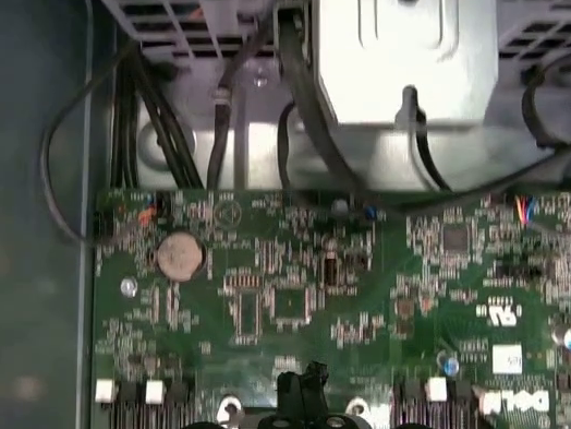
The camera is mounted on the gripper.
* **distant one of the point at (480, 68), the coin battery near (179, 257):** the coin battery near (179, 257)
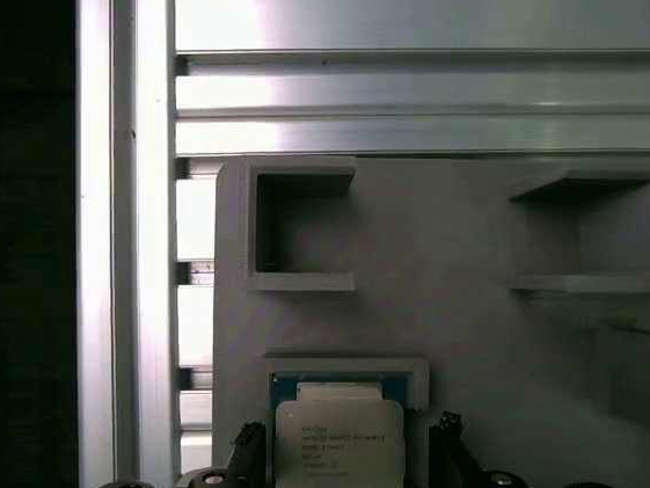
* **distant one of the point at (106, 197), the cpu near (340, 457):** the point at (106, 197)
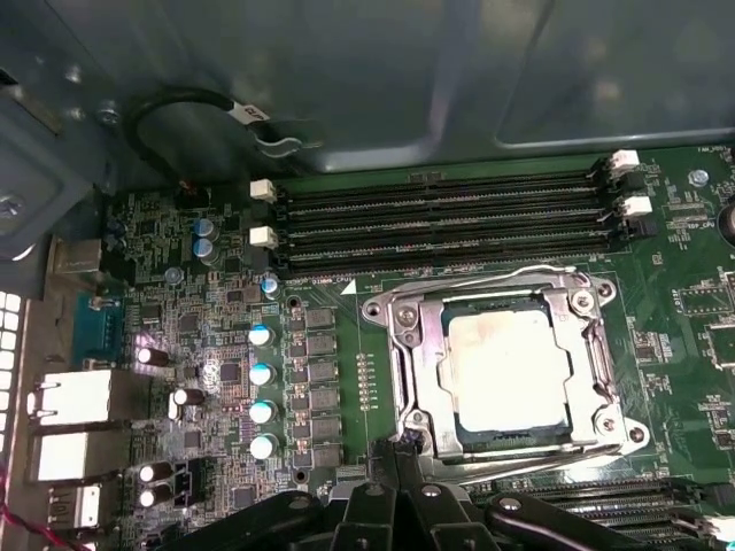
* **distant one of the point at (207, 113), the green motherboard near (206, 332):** the green motherboard near (206, 332)
